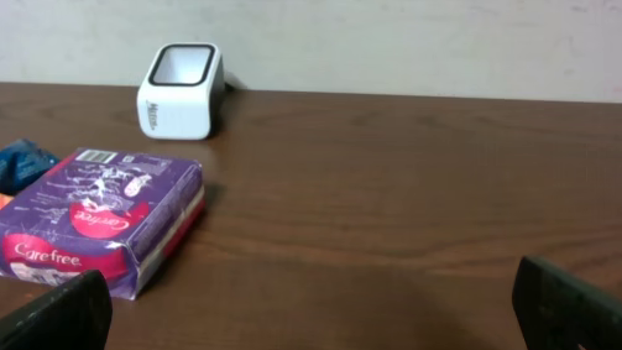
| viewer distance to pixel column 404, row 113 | 21.5 inches |
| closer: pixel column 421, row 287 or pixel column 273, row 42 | pixel column 421, row 287 |
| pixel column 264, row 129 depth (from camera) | 20.1 inches |
